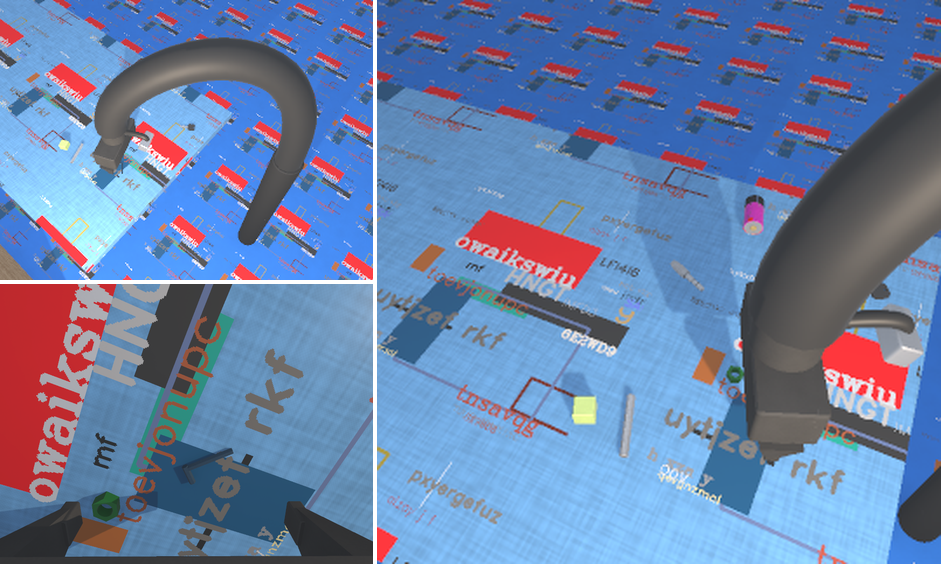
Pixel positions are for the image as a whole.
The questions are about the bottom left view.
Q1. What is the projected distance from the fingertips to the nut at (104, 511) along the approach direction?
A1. 3.7cm

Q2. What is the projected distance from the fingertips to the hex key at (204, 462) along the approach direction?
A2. 3.7cm

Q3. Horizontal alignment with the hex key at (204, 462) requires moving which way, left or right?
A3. Right

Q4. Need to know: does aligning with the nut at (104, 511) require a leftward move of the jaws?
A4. Yes

